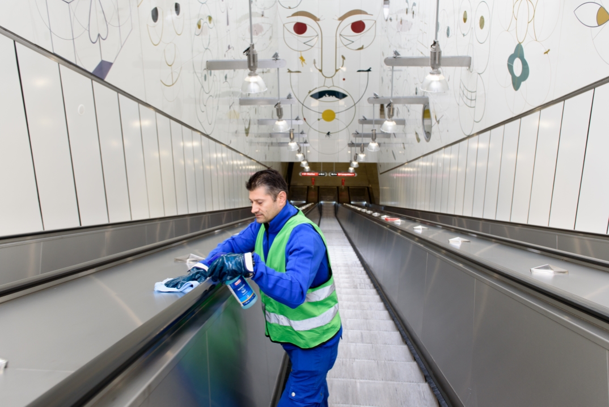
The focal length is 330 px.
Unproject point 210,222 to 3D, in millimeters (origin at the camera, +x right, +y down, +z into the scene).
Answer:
(-2505, 496, 8805)

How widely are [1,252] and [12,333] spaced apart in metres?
2.29

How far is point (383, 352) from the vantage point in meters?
3.31

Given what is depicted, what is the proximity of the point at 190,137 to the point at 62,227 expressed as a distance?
442cm

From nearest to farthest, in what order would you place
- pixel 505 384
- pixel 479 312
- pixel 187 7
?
pixel 505 384, pixel 479 312, pixel 187 7

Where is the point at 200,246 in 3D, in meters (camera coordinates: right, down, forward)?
(-0.98, 0.40, 3.12)

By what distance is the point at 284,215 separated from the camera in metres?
1.83

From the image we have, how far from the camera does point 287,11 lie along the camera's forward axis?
58.4 ft

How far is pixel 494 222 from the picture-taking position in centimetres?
625

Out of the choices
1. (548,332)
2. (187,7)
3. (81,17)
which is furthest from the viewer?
(187,7)

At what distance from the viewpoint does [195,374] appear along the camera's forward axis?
1359 mm

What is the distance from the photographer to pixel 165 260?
7.70ft

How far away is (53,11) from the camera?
3.61 metres

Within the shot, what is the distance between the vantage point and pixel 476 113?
7.46 meters

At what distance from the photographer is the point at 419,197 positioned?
41.8ft

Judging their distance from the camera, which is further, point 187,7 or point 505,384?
point 187,7

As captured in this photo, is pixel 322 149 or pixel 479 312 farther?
pixel 322 149

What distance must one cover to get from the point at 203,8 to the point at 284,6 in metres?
11.2

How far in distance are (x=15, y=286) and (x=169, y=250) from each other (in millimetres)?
1288

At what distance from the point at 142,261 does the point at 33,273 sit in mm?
1622

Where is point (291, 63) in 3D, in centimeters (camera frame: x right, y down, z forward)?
(-70, -766, 1814)

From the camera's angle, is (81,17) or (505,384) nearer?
(505,384)

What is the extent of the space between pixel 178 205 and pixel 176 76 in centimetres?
265
